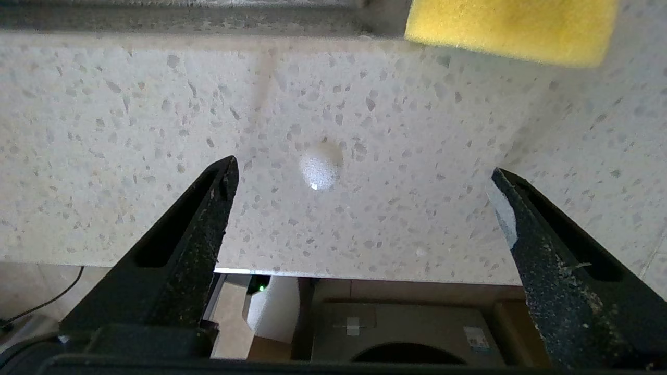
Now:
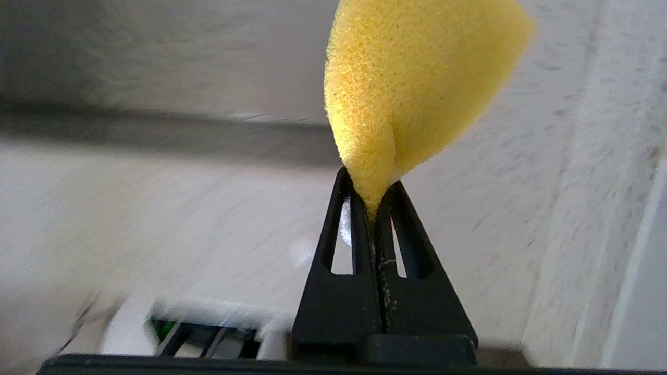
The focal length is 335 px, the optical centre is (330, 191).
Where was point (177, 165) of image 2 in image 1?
[76, 54]
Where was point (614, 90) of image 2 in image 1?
out of view
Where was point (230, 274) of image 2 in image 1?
hidden
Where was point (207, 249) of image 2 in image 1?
[158, 190]
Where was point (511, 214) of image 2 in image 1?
[643, 100]
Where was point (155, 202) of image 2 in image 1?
[58, 123]
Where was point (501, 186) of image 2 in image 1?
[636, 51]
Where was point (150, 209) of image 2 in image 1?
[55, 135]
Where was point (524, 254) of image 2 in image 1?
[651, 164]
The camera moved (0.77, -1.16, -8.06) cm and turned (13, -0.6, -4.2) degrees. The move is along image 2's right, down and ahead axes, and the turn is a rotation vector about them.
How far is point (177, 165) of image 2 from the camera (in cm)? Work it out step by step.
Match in image 1: (76, 54)
Lens distortion: small
Corrected for the turn = (76, 54) rotated by (-13, 0.6, 4.2) degrees = (106, 121)
Shift in x = 106 - 177 = -71 px
Pixels from centre = 106 - 330 = -224 px
Depth = (focal length * move right - pixels from centre * move ahead) / shift = (335 * 0.77 - (-224) * (-8.06)) / (-71) = (257.95 - 1805.44) / (-71) = -1547.49 / (-71) = 21.8 cm
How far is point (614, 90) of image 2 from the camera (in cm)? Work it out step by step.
Match in image 1: out of view, so can't triangulate
Depth by eye ~ 17.9 cm
